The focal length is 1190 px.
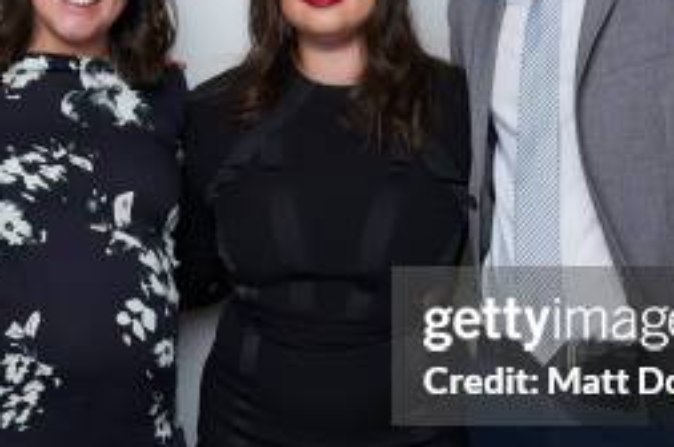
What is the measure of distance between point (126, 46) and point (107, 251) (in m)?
0.39

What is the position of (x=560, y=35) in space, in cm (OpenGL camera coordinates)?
(35, 29, -188)

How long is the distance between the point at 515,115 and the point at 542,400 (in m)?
0.45

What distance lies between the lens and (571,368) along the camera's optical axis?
1.87m

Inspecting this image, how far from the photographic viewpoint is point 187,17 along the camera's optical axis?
8.01ft

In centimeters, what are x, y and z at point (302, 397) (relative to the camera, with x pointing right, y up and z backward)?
(-6, -27, -190)

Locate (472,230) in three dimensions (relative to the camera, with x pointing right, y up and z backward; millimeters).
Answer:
(229, -10, -2048)

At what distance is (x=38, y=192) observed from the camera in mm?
1887

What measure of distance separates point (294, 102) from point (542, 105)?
415 millimetres

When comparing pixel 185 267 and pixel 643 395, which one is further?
pixel 185 267

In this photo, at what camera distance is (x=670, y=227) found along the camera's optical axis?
179cm

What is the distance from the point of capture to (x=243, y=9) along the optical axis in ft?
8.01

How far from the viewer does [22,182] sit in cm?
189

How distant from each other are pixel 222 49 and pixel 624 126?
954 millimetres

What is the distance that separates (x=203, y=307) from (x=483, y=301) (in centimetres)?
57

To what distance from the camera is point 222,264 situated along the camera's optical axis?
212 cm

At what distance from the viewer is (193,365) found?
2488 mm

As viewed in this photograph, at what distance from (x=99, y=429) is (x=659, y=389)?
0.86m

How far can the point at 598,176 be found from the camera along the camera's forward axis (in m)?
1.81
